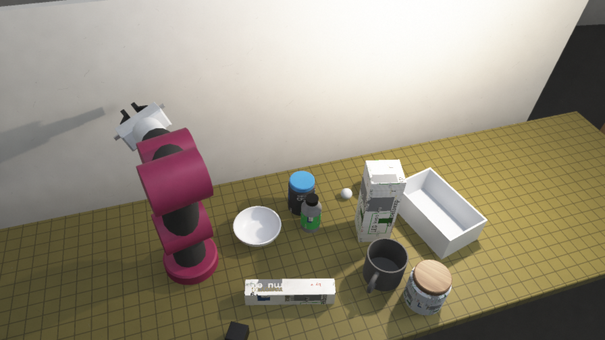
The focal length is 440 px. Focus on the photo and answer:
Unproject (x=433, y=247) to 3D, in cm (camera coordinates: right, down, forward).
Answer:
(30.9, 18.5, 104.0)

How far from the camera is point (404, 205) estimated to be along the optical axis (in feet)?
3.547

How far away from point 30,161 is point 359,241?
86.4 cm

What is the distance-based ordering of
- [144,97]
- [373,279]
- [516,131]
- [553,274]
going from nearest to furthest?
[373,279]
[553,274]
[144,97]
[516,131]

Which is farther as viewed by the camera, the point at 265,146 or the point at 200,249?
the point at 265,146

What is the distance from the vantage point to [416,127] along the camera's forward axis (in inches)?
59.34

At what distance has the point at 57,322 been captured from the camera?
89.3 centimetres

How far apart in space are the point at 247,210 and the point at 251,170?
0.352 metres

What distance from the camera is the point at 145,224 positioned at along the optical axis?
1.071 meters

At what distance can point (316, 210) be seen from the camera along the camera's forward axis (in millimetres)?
1016

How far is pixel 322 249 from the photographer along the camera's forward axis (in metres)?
1.036

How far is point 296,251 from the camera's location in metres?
1.029

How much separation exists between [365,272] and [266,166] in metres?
0.567

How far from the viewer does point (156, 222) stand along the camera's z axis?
2.790ft

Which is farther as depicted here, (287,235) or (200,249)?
(287,235)

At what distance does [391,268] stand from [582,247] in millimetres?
478

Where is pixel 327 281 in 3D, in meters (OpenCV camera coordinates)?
(0.052, 0.236, 0.929)
